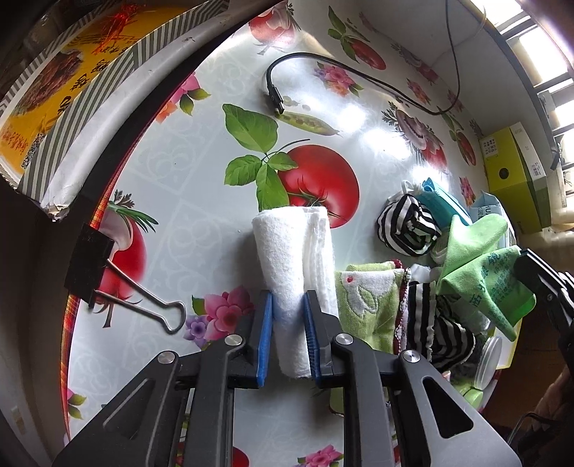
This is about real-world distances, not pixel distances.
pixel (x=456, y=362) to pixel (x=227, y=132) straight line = 9.8 inches
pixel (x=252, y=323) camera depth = 3.5 inches
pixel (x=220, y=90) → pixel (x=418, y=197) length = 7.6 inches
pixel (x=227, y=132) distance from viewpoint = 5.6 inches
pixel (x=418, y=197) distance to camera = 6.8 inches
